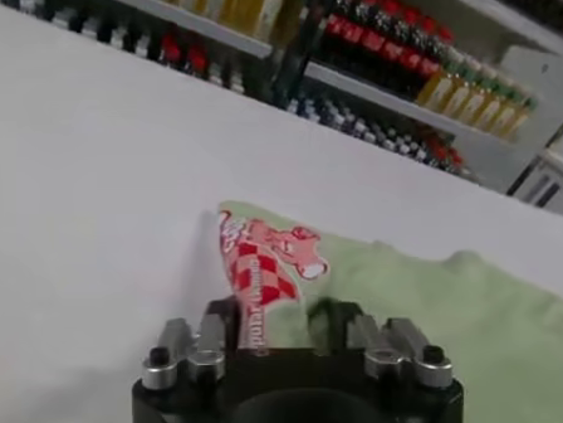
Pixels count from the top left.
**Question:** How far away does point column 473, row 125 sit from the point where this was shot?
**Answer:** The camera is 5.0 ft from point column 473, row 125.

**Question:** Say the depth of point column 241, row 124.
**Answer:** Depth: 1.5 ft.

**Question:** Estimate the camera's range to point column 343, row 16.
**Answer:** Looks like 4.0 ft.

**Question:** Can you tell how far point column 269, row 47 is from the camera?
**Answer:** It's 3.9 ft away.

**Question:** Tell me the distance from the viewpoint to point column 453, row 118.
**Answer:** Maybe 4.9 ft.

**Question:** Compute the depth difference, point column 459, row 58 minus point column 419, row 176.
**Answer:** Point column 459, row 58 sits 2.6 ft further back.

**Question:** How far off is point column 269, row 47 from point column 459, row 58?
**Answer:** Around 2.1 ft, point to point.

